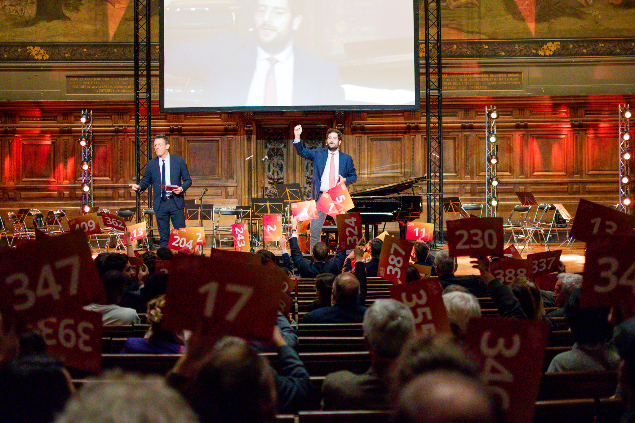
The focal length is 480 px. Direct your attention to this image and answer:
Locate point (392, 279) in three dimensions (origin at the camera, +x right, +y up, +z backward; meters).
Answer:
(0.51, -0.46, -3.28)

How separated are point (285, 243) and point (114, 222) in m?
1.87

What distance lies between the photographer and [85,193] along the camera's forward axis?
998cm

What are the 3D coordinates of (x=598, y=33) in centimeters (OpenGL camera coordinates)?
(623, 395, -1067)

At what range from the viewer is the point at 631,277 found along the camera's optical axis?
5.97 ft

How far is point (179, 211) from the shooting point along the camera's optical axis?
6398 mm

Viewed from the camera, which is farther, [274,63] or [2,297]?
[274,63]

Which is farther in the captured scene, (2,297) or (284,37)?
(284,37)

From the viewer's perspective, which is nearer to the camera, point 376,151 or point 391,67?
point 391,67

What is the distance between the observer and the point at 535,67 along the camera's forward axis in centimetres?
1059

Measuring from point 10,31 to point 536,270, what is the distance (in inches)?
459

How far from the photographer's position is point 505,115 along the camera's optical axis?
34.9ft

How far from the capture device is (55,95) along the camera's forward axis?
10.5 m

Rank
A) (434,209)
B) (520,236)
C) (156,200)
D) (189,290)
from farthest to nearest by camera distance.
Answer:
(520,236) > (434,209) > (156,200) > (189,290)

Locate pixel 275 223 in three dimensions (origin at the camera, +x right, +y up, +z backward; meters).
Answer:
(-0.42, -0.12, -4.83)

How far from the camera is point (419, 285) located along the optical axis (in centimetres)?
197

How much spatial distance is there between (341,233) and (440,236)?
15.0 ft

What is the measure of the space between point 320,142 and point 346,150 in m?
0.66

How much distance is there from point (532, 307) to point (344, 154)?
174 inches

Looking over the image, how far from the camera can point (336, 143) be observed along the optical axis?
21.4ft

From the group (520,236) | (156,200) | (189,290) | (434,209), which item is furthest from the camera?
(520,236)

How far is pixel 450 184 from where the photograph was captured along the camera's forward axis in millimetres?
10555

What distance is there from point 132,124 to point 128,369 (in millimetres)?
9565
